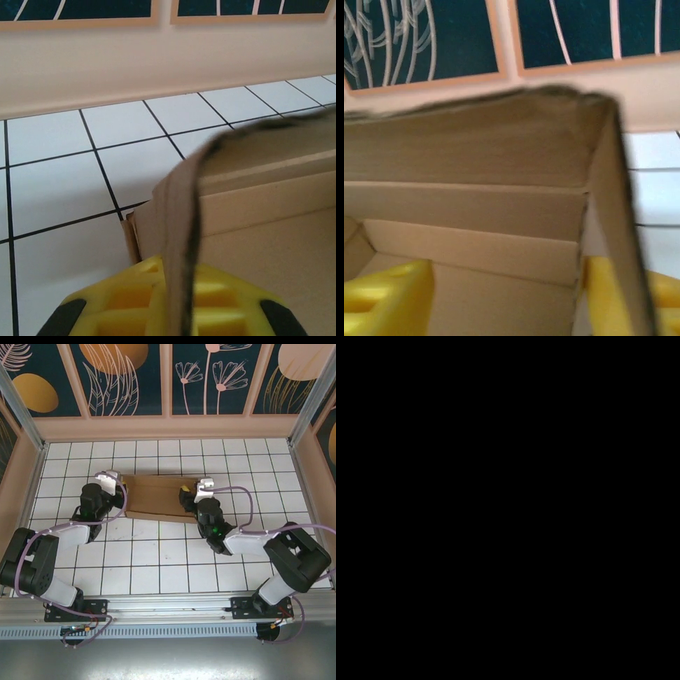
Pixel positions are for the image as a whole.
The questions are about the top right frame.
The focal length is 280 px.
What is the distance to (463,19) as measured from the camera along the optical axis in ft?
1.406

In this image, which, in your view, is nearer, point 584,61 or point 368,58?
point 584,61

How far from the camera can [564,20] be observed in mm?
407

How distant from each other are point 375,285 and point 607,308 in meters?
0.063

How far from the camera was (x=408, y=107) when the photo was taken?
0.537 meters

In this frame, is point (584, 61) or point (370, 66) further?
point (370, 66)

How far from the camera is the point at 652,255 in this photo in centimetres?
27.4

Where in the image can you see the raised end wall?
(624, 231)

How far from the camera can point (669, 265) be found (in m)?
0.263

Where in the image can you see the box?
[460,161]

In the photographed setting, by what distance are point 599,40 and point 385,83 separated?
0.383 m

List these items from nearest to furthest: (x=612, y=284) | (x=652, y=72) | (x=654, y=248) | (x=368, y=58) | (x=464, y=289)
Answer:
(x=612, y=284)
(x=464, y=289)
(x=654, y=248)
(x=652, y=72)
(x=368, y=58)

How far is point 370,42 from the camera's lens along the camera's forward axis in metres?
0.474

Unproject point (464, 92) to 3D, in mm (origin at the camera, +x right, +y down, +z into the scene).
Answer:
(-87, -136, 499)

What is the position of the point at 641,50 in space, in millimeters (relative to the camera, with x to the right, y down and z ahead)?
(190, -173, 414)

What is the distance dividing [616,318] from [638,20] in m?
0.432

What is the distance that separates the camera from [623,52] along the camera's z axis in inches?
16.48

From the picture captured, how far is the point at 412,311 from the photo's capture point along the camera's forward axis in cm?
7.6
